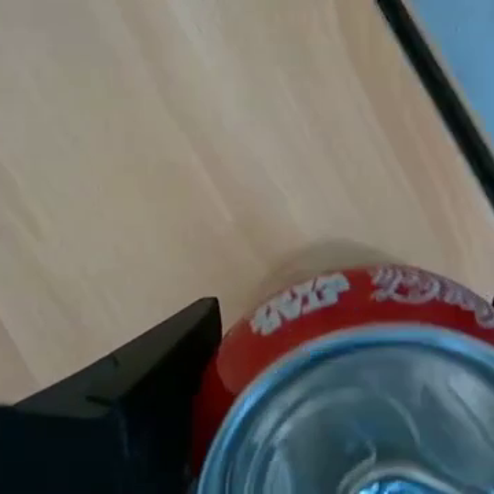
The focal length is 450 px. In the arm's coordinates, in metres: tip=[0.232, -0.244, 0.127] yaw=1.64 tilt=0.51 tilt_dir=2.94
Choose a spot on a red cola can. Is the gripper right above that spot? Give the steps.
Red cola can: pixel (372, 393)
Where the gripper would land: (355, 324)
Gap right in the image ≈ -0.007 m, ignoring height (the point only appears right of the landing spot because of the viewpoint)
Gap up in the image ≈ -0.010 m
Image right, in the arm's axes = (cos(yaw), sin(yaw)) = (cos(1.64), sin(1.64)) = (-0.069, 0.998)
Image up, in the arm's axes = (-sin(yaw), cos(yaw)) = (-0.998, -0.069)
Move = gap right × image right + gap up × image up = -0.007 × (-0.069, 0.998) + (-0.010) × (-0.998, -0.069) = (0.010, -0.006) m
New position = tip + move = (0.232, -0.244) + (0.010, -0.006) = (0.242, -0.250) m
Distance to move = √(0.010² + (-0.006)²) = 0.012 m
Lined up (within 0.02 m)? 0.012 < 0.02, so yes
